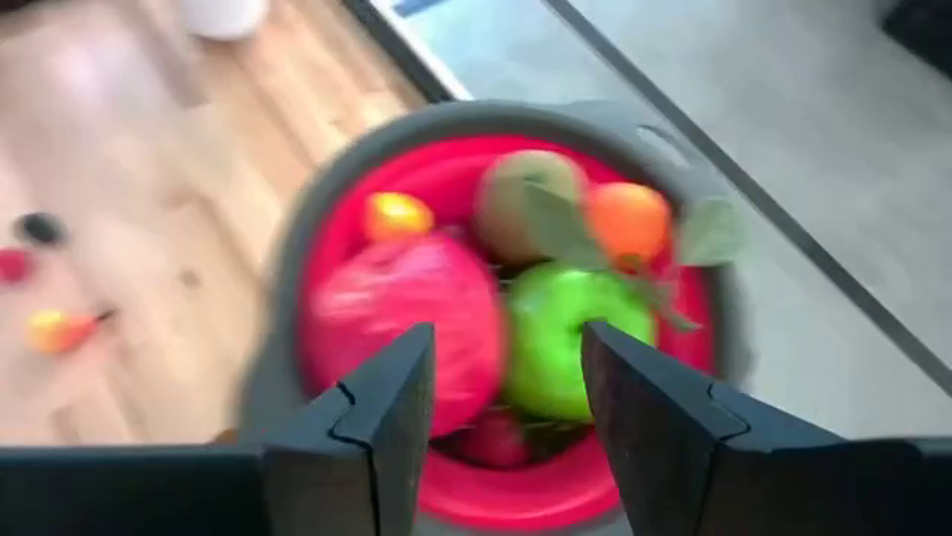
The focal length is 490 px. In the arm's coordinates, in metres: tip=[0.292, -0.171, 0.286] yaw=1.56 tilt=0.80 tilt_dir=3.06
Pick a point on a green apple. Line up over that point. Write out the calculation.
Green apple: at (563, 297)
Going straight down, the gripper lands at: (487, 405)
Gap right in the image ~ 0.034 m
Gap up in the image ~ 0.046 m
Image right, in the arm's axes = (cos(yaw), sin(yaw)) = (cos(1.56), sin(1.56)) = (0.011, 1.000)
Image up, in the arm's axes = (-sin(yaw), cos(yaw)) = (-1.000, 0.011)
Move = gap right * image right + gap up * image up = 0.034 * (0.011, 1.000) + 0.046 * (-1.000, 0.011) = (-0.046, 0.035) m
New position = tip + move = (0.292, -0.171) + (-0.046, 0.035) = (0.246, -0.136) m
Length of the move = sqrt((-0.046)**2 + 0.035**2) = 0.058 m
Lined up before moving (within 0.02 m)? 0.058 >= 0.02, so no
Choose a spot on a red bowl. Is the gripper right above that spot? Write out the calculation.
Red bowl: at (546, 496)
Going straight down, the gripper lands at: (487, 405)
Gap right in the image ~ 0.027 m
Gap up in the image ~ -0.032 m
Image right, in the arm's axes = (cos(yaw), sin(yaw)) = (cos(1.56), sin(1.56)) = (0.011, 1.000)
Image up, in the arm's axes = (-sin(yaw), cos(yaw)) = (-1.000, 0.011)
Move = gap right * image right + gap up * image up = 0.027 * (0.011, 1.000) + (-0.032) * (-1.000, 0.011) = (0.032, 0.027) m
New position = tip + move = (0.292, -0.171) + (0.032, 0.027) = (0.324, -0.144) m
Length of the move = sqrt(0.032**2 + 0.027**2) = 0.042 m
Lined up (within 0.02 m)? 0.042 >= 0.02, so no
